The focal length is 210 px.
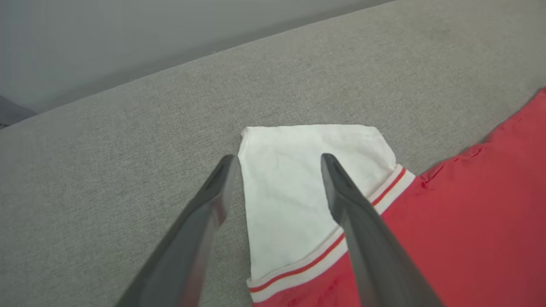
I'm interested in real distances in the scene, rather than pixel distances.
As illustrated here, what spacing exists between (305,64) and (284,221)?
0.155 metres

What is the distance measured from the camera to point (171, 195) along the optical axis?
16.6 centimetres

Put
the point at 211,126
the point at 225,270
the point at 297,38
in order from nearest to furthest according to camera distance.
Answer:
the point at 225,270
the point at 211,126
the point at 297,38

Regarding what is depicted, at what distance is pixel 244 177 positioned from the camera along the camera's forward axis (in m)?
0.174

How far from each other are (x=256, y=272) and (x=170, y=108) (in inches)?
6.13

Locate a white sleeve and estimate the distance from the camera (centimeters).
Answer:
(288,192), 16.9 centimeters

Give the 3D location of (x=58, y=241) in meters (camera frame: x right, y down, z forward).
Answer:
(-0.160, 0.067, 0.151)

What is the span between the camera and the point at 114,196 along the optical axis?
163mm

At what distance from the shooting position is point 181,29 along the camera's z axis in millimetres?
301

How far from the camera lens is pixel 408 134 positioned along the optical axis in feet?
0.654

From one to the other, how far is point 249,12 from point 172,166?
280 millimetres

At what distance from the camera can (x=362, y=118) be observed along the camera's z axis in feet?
0.659

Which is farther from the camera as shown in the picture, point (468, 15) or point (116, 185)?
point (468, 15)

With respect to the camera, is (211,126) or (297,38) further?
(297,38)

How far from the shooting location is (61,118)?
0.597 feet

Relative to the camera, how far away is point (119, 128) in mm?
181

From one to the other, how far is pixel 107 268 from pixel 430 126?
0.982 ft

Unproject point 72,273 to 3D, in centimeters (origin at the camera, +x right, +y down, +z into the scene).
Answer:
(-14.5, 8.7, 14.6)
